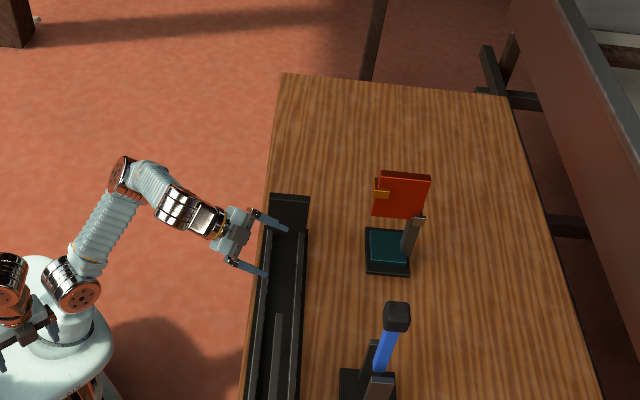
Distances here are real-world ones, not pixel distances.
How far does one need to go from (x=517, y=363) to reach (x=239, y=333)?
3.759 feet

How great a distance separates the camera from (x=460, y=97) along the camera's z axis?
2089mm

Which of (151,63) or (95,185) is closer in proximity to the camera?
(95,185)

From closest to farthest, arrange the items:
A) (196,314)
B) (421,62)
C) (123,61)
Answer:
(196,314) → (123,61) → (421,62)

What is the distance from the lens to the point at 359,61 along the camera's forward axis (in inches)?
142.23

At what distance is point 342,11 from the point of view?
401.3 cm

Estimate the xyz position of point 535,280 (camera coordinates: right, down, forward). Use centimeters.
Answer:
(55.0, 20.5, 155.1)

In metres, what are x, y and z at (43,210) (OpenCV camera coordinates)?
(-1.156, 0.044, 2.543)

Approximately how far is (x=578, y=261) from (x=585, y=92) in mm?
888

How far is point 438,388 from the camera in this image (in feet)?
4.293

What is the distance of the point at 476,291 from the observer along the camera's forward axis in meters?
1.505

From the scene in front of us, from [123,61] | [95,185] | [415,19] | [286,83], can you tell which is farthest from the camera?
[415,19]

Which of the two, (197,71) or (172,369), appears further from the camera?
(197,71)

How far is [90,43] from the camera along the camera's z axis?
3432mm

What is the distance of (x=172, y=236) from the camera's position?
2523 mm

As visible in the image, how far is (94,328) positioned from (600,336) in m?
1.892

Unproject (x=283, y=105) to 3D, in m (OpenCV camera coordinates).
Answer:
(-0.117, -0.302, 1.946)

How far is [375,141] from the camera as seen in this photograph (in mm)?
1871

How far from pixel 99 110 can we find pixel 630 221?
2.423 meters

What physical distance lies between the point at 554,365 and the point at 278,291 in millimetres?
653

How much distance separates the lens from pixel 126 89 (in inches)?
125.04

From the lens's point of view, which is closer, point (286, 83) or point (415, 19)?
point (286, 83)

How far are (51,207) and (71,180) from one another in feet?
0.565
